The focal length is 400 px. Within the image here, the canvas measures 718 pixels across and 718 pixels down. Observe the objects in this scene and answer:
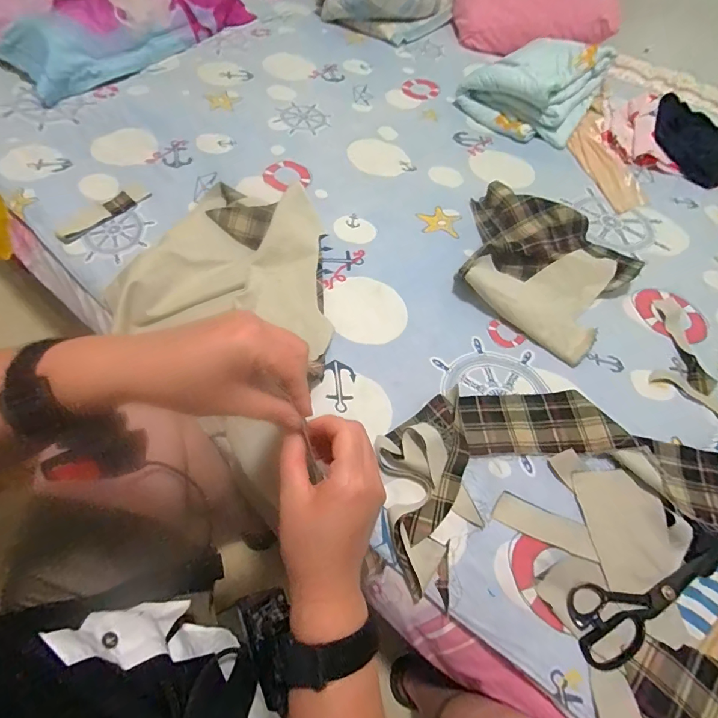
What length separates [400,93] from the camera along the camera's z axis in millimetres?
1141

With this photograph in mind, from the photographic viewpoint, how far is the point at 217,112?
3.281 feet

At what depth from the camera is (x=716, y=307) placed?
0.791m

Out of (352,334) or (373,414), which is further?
(352,334)

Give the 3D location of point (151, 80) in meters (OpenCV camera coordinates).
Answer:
(-0.551, -0.739, 1.064)

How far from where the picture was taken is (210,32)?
3.942ft

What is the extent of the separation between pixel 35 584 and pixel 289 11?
5.611ft

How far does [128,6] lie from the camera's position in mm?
1028

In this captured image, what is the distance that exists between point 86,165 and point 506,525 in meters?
1.072

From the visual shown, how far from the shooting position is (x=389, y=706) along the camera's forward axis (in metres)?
0.688

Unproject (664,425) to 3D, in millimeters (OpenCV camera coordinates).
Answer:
(481, 104, 629)

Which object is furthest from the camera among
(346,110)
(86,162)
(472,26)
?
(472,26)

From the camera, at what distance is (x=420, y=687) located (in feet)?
2.263

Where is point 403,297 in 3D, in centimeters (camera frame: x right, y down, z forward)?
(8.2, -11.3, 74.2)

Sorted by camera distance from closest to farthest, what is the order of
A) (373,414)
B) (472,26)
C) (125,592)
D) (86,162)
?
(125,592) < (373,414) < (86,162) < (472,26)

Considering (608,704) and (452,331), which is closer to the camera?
(608,704)

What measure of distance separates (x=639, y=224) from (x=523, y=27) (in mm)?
894

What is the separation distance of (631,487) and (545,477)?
0.119 m

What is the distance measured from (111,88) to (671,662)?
154.6cm

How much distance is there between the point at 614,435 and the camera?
594 mm

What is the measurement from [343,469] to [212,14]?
4.918 ft

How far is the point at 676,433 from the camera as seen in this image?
625mm

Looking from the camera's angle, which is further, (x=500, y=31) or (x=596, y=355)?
(x=500, y=31)
